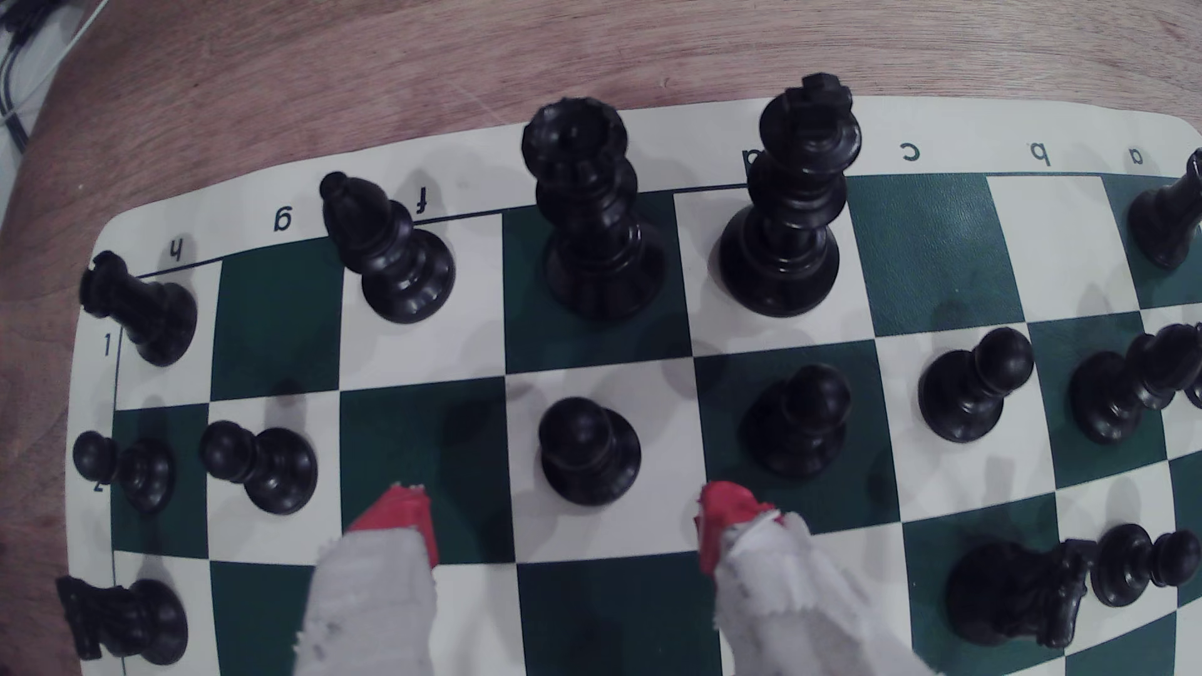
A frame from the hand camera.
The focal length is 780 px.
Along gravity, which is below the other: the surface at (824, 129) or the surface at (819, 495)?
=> the surface at (819, 495)
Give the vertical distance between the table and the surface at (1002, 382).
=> 2.7 cm
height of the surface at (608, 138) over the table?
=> 5.1 cm
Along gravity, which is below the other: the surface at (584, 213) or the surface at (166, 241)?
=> the surface at (166, 241)
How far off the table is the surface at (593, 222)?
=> 3.5 cm
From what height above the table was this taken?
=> 14.5 cm
